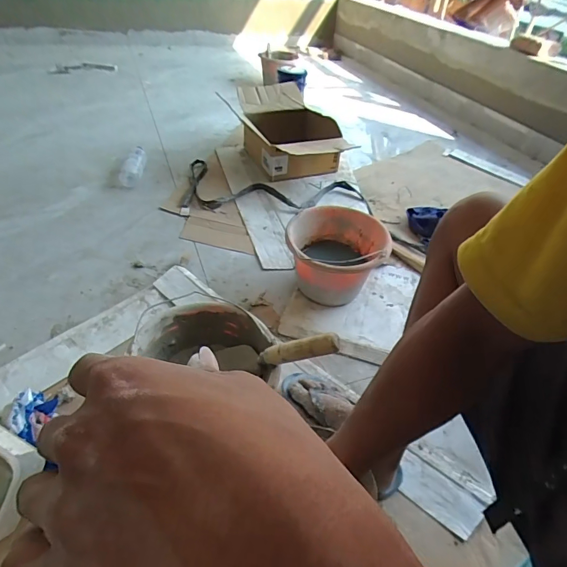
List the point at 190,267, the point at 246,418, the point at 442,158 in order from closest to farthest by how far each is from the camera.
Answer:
the point at 246,418 < the point at 190,267 < the point at 442,158

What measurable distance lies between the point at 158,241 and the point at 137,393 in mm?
1028

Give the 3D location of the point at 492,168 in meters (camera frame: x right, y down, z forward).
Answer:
(0.856, -0.470, 1.618)

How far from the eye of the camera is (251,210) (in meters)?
1.237

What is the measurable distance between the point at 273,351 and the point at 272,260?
49.7 centimetres

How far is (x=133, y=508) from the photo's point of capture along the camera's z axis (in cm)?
11.2

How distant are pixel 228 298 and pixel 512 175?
127.5 centimetres

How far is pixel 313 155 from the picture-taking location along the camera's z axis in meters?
1.318

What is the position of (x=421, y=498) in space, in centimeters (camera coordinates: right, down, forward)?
(22.1, 34.6, 63.6)

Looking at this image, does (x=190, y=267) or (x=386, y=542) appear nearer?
(x=386, y=542)

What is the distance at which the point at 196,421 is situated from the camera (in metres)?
0.122

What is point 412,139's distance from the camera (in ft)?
6.043

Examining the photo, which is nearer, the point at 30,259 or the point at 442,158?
the point at 30,259

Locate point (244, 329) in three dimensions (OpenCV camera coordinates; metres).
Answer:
(-0.069, 0.083, 0.709)

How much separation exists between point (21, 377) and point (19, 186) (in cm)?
80.6

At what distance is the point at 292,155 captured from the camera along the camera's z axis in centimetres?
129.0

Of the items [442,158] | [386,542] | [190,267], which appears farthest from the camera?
[442,158]

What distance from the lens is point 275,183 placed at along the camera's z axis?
1420 mm

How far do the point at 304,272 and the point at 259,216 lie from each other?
415mm

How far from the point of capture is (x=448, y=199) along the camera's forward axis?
1.378 m

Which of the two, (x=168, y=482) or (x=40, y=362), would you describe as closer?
(x=168, y=482)

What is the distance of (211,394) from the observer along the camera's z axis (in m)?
0.134

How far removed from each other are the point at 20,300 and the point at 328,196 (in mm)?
917
